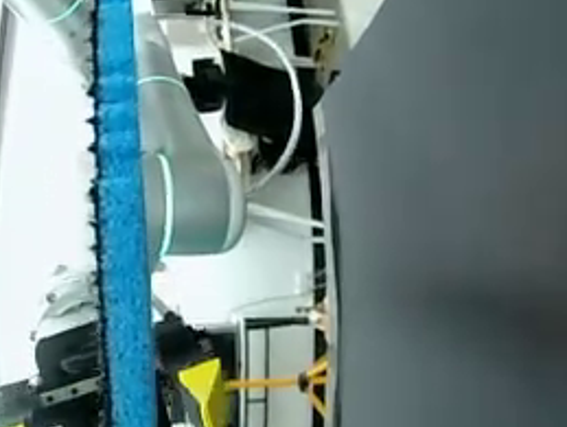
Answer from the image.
Which one is farther, camera-wise: the spot at (x=316, y=277) or the spot at (x=423, y=165)?
Answer: the spot at (x=316, y=277)
Which object lies further away from the lens, the spot at (x=7, y=281) or the spot at (x=460, y=373)?
Answer: the spot at (x=7, y=281)
How far back from the lens is the spot at (x=14, y=305)?
Answer: 2.80 m
I need to know: is the spot at (x=318, y=268) over 7.9 m from the camera? Write 1 for yes and 0 for no.
Answer: 0
For this image, determine the depth of the spot at (x=202, y=9).
Answer: 3.16 m
Based on this photo, what's the distance between the spot at (x=460, y=373) and the spot at (x=318, y=268)?
Answer: 2.83 m
